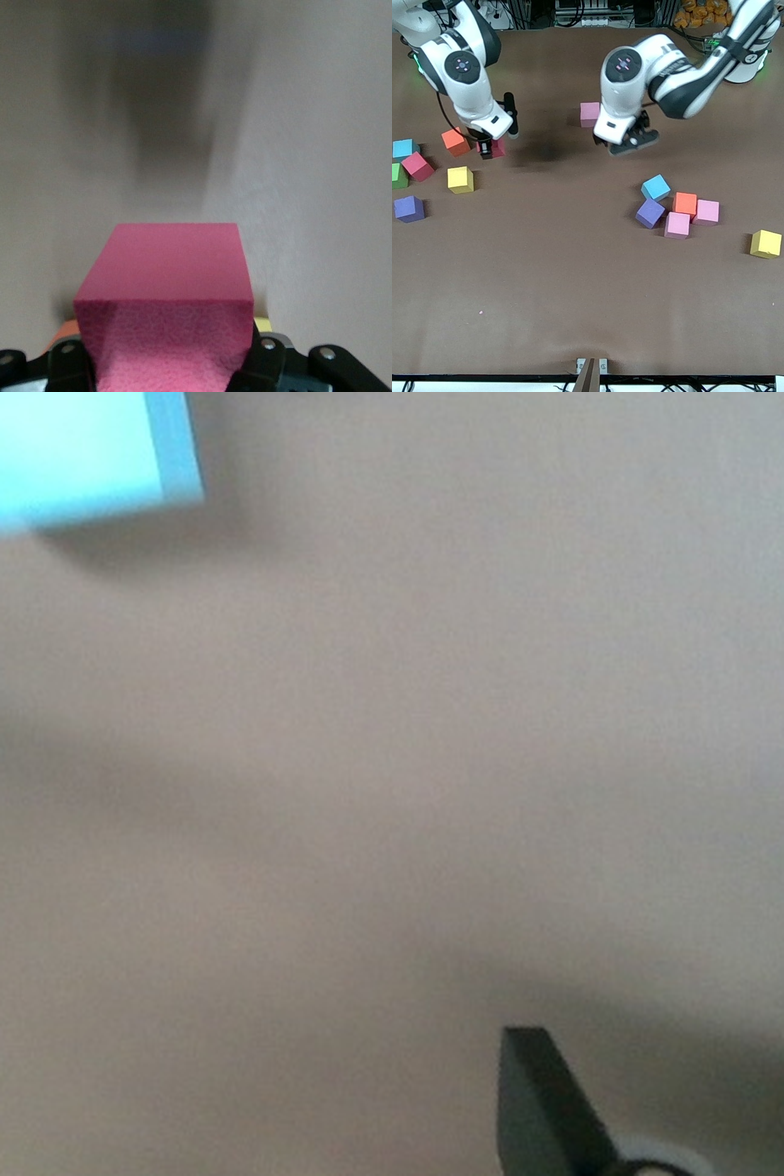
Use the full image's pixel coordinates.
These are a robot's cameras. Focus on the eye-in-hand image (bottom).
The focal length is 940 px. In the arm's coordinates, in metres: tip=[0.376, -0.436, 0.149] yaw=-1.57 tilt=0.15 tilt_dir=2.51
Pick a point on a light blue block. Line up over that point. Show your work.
Light blue block: at (47, 393)
Going straight down, the gripper lands at: (294, 806)
Offset right in the image ~ -0.055 m
Offset up in the image ~ 0.128 m
Image right, in the arm's axes = (cos(yaw), sin(yaw)) = (cos(-1.57), sin(-1.57)) = (0.001, -1.000)
Image up, in the arm's axes = (-sin(yaw), cos(yaw)) = (1.000, 0.001)
Move = offset right * image right + offset up * image up = -0.055 * (0.001, -1.000) + 0.128 * (1.000, 0.001) = (0.128, 0.055) m
New position = tip + move = (0.376, -0.436) + (0.128, 0.055) = (0.504, -0.381) m
Distance to move = sqrt(0.128**2 + 0.055**2) = 0.139 m
Already lined up (within 0.02 m)? 0.139 >= 0.02, so no
